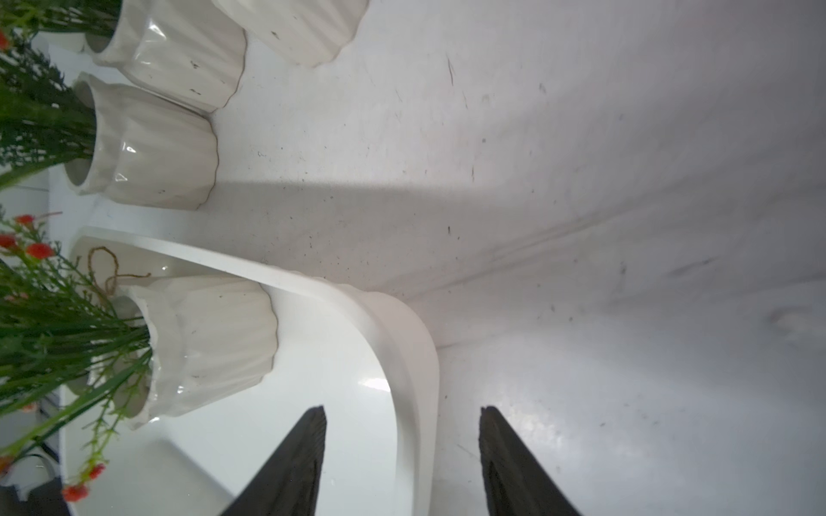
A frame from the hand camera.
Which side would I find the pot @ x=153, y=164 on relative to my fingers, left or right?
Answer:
left
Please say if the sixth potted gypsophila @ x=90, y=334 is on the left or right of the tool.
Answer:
left
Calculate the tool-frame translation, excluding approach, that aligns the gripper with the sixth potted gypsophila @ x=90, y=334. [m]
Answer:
0.184 m to the left; 0.026 m down
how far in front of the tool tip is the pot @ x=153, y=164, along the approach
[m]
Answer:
0.174 m
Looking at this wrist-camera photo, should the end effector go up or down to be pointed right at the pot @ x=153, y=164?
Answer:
up
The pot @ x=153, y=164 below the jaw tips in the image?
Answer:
no
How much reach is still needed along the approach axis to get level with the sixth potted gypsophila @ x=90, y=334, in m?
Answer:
0.069 m
